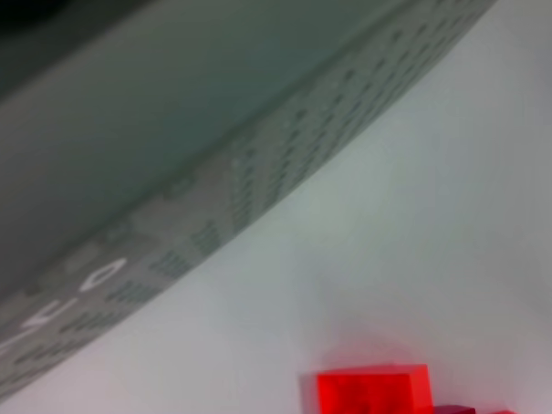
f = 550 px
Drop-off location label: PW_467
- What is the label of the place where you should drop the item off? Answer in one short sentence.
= The drop-off location is PW_467.
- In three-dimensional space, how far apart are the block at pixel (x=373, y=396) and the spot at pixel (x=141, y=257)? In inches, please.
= 4.2
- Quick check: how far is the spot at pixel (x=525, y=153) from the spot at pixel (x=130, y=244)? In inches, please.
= 6.5
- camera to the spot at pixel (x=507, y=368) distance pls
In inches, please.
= 7.7
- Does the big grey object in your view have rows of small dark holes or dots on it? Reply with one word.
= Yes
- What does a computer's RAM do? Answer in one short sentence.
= RAM temporarily holds the data and programs a computer is using so it can reach them quickly.
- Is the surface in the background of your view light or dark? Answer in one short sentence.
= The surface in the background is light.
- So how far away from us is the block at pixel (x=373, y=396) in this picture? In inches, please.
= 7.1
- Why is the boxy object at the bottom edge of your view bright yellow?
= It's red, not yellow.
